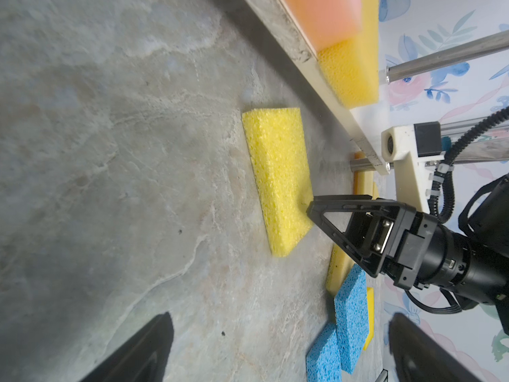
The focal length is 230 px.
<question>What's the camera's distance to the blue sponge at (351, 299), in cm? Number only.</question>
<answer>29.3</answer>
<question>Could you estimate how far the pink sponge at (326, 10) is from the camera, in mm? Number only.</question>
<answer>124</answer>
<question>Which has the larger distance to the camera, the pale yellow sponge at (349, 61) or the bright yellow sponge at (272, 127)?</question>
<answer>bright yellow sponge</answer>
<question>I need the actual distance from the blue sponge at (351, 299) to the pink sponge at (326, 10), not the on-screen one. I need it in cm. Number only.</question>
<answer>28.5</answer>
